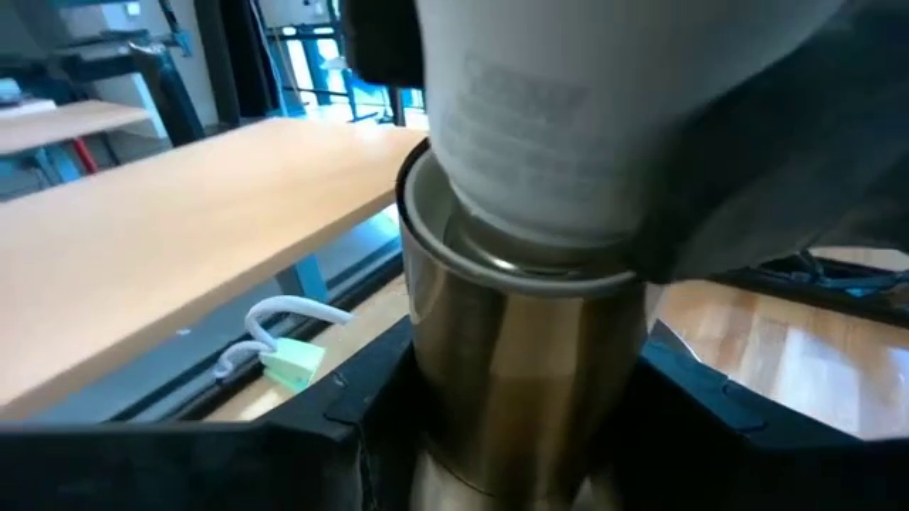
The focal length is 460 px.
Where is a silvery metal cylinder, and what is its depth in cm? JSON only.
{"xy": [529, 338], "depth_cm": 6.4}
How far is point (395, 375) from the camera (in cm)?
7.5
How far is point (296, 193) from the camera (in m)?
0.759
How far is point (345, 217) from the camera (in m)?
0.669
